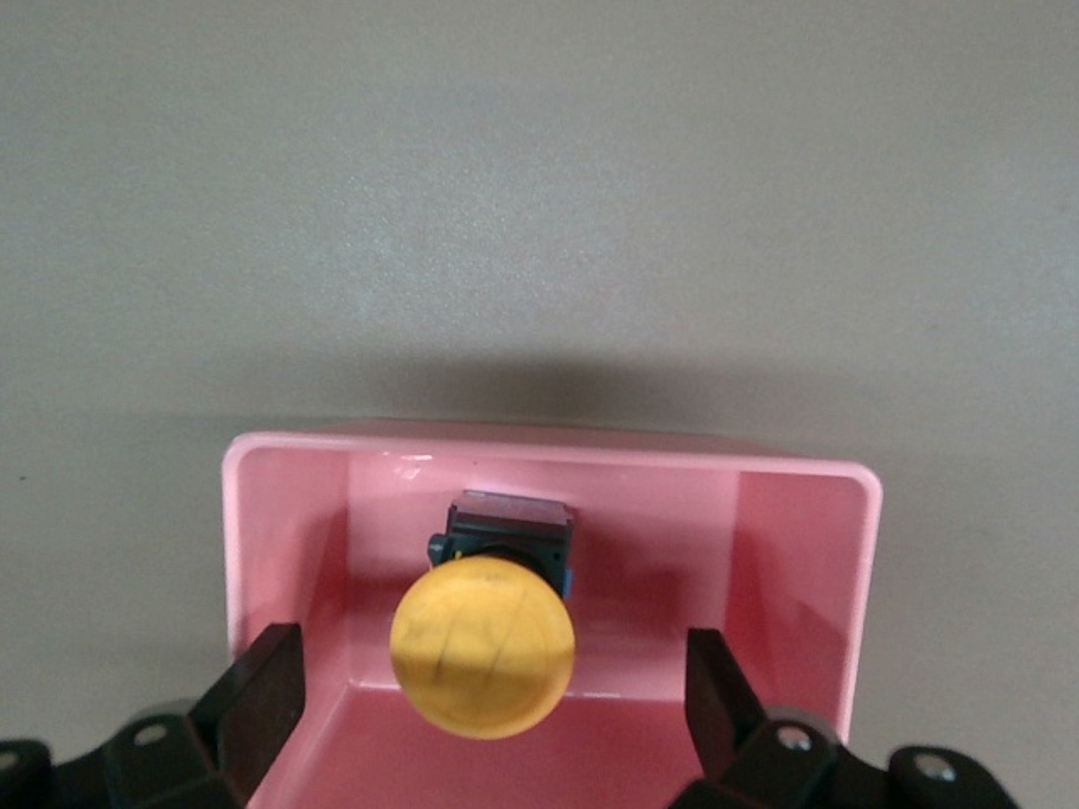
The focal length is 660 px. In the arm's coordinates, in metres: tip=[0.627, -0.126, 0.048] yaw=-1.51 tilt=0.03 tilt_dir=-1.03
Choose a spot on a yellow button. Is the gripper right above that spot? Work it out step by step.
Yellow button: at (484, 651)
Spot straight below the gripper: (500, 644)
Error right in the image ≈ -0.002 m
Error up in the image ≈ 0.013 m
Image right, in the arm's axes = (cos(yaw), sin(yaw)) = (cos(-1.51), sin(-1.51)) = (0.061, -0.998)
Image up, in the arm's axes = (-sin(yaw), cos(yaw)) = (0.998, 0.061)
Move = error right · image right + error up · image up = -0.002 · (0.061, -0.998) + 0.013 · (0.998, 0.061) = (0.013, 0.003) m
Goal = tip + move = (0.627, -0.126) + (0.013, 0.003) = (0.640, -0.123) m
Distance to move = √(0.013² + 0.003²) = 0.013 m
Lined up (within 0.02 m)? 0.013 < 0.02, so yes
